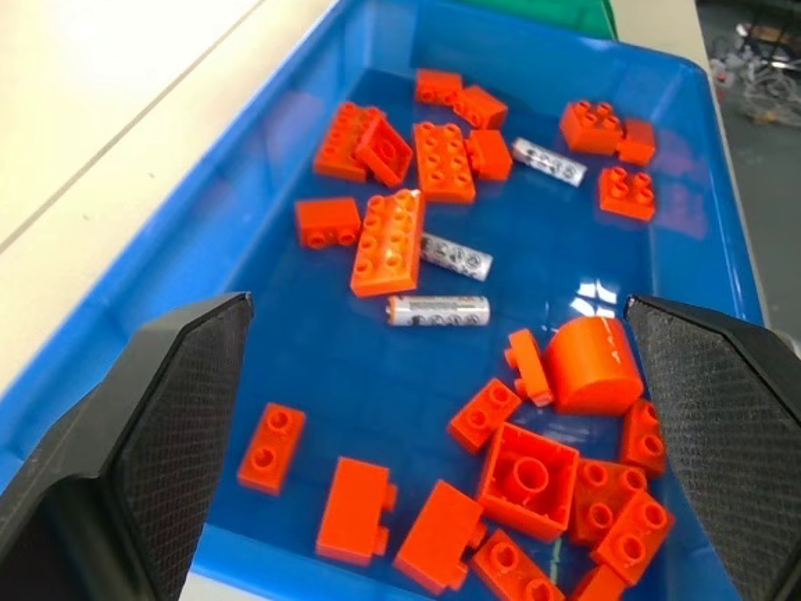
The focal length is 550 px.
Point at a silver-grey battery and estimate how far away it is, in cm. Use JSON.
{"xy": [526, 153], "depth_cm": 33.1}
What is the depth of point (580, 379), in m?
0.218
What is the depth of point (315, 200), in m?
0.295
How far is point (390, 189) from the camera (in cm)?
30.8
